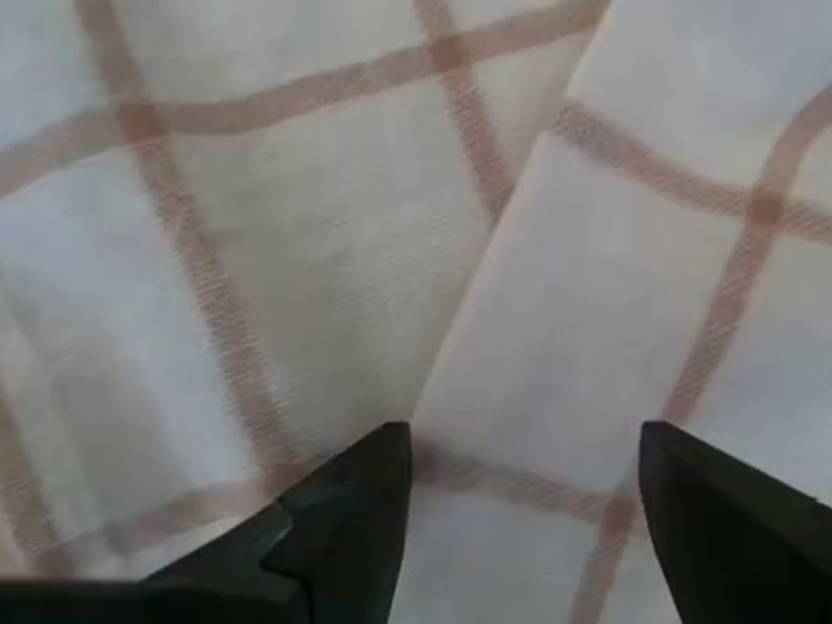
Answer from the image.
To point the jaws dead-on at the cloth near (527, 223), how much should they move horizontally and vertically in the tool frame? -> Left by 0.1 cm and up by 3.7 cm.
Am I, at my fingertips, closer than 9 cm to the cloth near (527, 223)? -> Yes.
